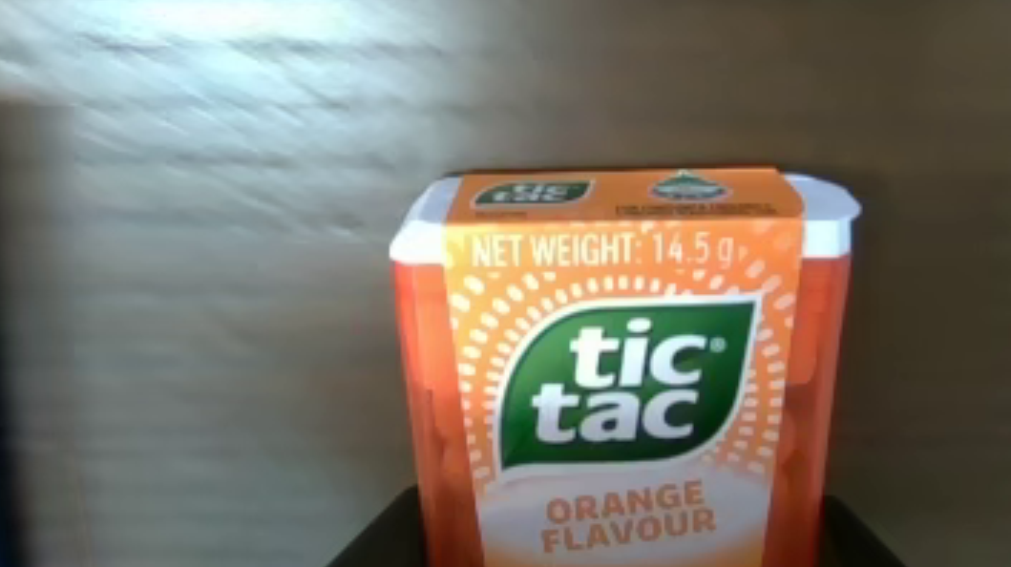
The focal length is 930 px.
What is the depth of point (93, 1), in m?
0.083
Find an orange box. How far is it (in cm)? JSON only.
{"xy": [620, 296], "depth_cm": 7.5}
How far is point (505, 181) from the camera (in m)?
0.087
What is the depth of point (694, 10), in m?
0.087
